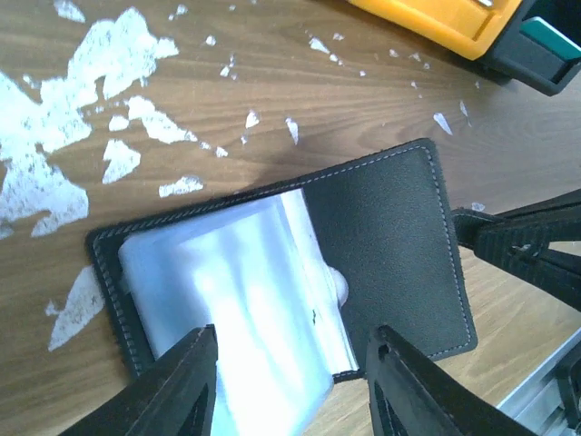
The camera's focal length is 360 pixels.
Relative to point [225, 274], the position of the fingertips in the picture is lower.
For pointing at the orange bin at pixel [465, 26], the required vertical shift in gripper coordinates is up.
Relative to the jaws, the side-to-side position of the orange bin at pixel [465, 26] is 11.3 centimeters right.
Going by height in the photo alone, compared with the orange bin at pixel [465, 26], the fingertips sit lower.
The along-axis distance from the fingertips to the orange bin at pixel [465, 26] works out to 19.0 centimeters.
